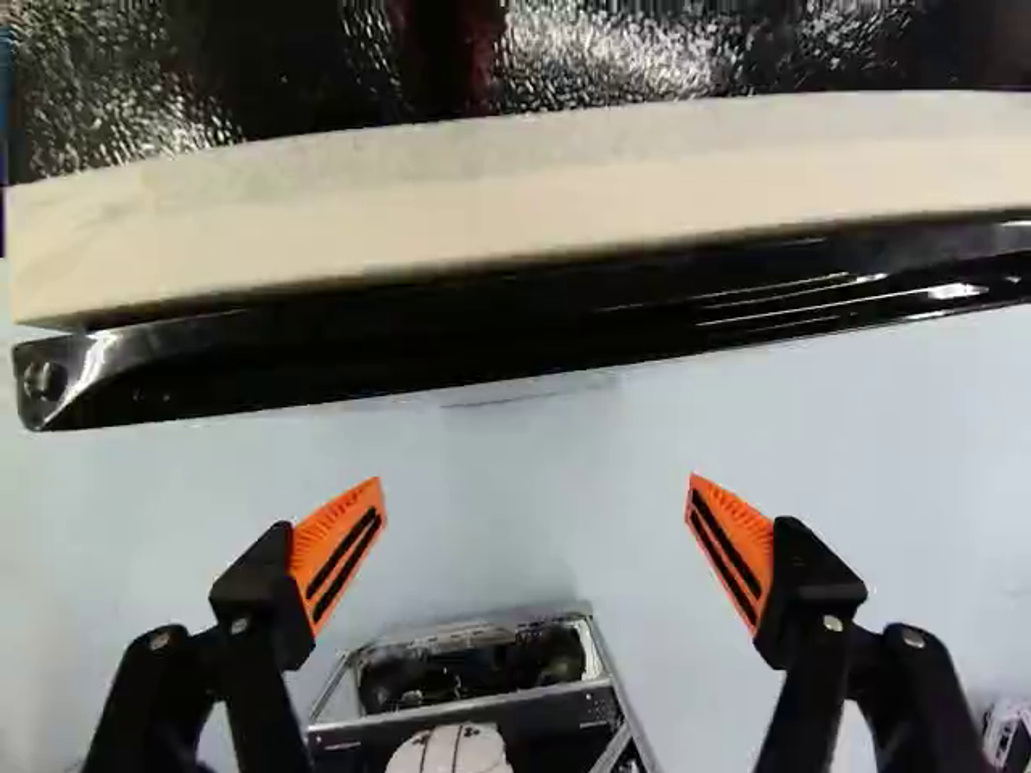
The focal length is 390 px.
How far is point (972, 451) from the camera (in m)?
1.026
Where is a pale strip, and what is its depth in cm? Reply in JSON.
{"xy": [534, 189], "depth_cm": 14.1}
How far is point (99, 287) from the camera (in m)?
0.133
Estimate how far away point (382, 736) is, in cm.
58.6
